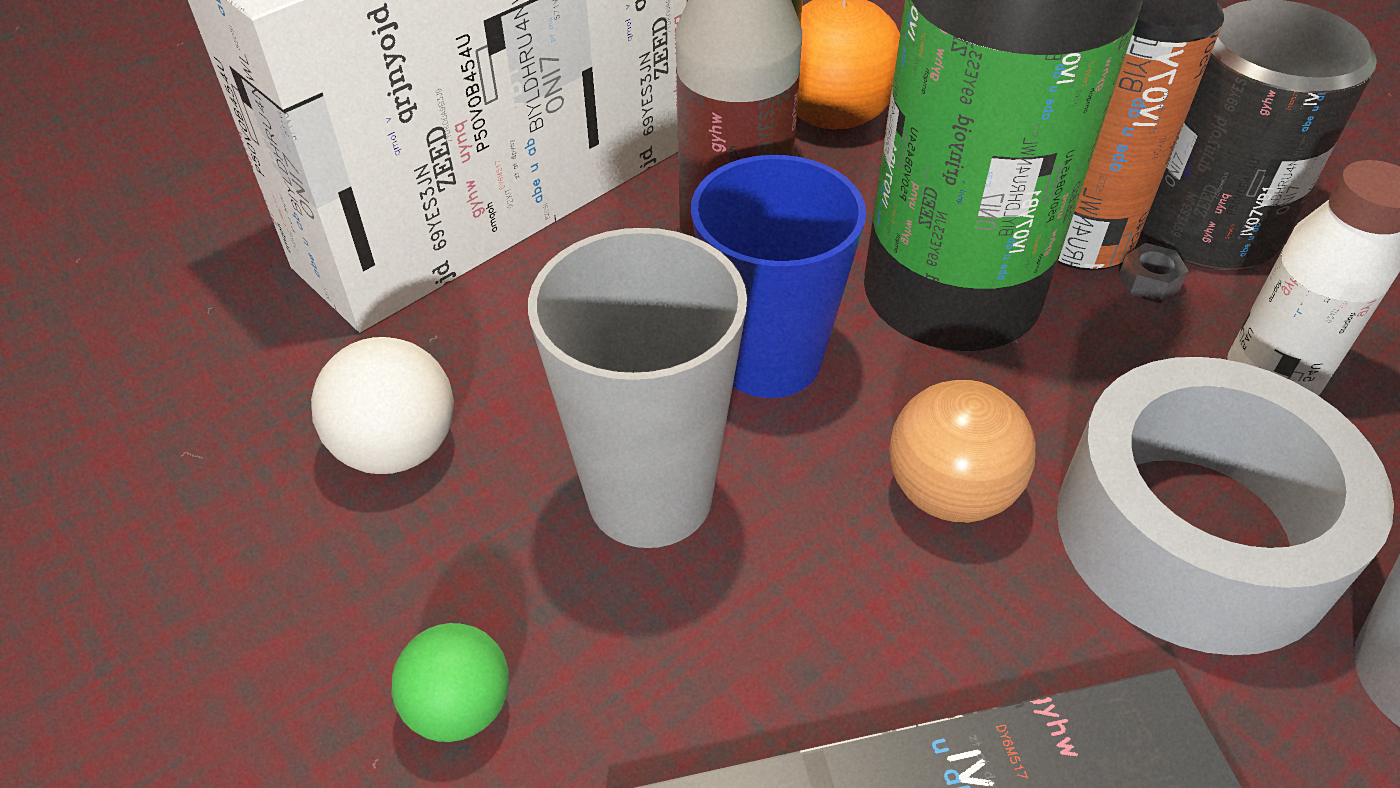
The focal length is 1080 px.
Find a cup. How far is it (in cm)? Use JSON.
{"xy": [641, 417], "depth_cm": 35.8}
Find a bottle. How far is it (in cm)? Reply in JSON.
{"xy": [1327, 280], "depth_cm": 43.3}
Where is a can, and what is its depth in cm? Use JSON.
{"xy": [1258, 132], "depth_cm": 48.0}
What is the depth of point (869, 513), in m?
0.444
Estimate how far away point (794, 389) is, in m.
0.485
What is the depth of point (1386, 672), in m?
0.376
